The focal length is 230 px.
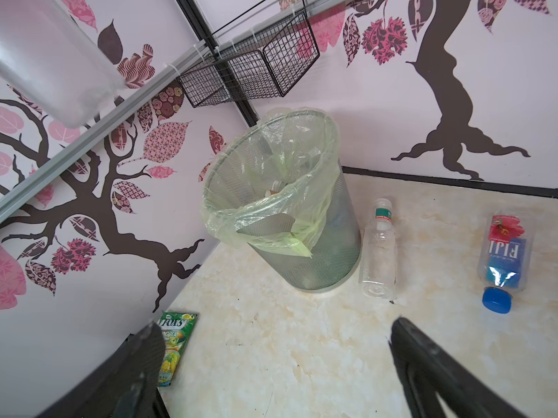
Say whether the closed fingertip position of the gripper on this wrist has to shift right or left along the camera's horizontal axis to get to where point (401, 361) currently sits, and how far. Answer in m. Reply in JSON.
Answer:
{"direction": "right", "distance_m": 0.049}

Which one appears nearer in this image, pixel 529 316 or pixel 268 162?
pixel 529 316

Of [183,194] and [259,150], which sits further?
[183,194]

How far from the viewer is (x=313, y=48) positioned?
21.17 inches

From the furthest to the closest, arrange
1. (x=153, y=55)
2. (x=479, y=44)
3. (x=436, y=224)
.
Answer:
(x=153, y=55)
(x=436, y=224)
(x=479, y=44)

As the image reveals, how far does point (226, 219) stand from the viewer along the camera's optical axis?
33.0 cm

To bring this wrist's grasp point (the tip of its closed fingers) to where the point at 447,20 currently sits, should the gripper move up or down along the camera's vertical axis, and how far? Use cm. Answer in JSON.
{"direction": "up", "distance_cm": 34.0}

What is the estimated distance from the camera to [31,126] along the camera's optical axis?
48.3cm

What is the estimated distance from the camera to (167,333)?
2.003 ft

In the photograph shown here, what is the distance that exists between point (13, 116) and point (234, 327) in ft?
2.055

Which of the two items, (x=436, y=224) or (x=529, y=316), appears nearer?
(x=529, y=316)

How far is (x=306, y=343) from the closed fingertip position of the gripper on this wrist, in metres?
0.425

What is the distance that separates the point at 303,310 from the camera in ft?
1.678

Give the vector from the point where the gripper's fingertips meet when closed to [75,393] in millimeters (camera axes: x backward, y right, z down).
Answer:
(33, -51, -1)

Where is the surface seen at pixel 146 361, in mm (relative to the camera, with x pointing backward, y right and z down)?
(-85, -47, 51)

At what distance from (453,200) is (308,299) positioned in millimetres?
373

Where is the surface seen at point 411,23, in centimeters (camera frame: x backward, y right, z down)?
(-40.7, 23.7, -31.0)

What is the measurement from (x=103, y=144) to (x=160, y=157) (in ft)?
0.444

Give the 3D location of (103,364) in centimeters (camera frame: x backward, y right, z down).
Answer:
(-7.3, -5.3, 4.4)

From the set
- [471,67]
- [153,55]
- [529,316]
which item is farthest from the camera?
[153,55]

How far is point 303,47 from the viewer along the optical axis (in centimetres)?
55.2

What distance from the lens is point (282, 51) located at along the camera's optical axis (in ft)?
1.928

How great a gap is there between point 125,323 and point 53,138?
501mm

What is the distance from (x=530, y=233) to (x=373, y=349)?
0.329 metres

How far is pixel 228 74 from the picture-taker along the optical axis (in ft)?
2.406

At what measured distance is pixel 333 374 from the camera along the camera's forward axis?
41.8 centimetres

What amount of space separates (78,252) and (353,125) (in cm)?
77.7
